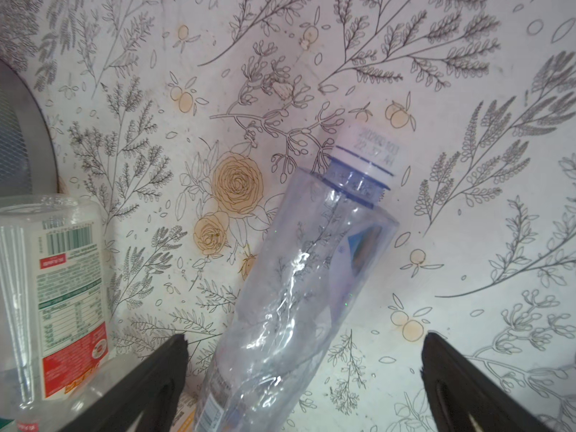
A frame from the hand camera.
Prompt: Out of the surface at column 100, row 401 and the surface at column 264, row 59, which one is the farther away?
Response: surface at column 264, row 59

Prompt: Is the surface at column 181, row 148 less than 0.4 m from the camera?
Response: Yep

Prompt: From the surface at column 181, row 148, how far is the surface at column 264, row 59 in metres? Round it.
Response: 0.08

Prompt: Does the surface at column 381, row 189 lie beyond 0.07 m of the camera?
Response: Yep

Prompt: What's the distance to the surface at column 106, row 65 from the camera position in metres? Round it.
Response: 0.19

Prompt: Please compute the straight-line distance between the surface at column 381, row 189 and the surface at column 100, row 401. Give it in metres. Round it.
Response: 0.14

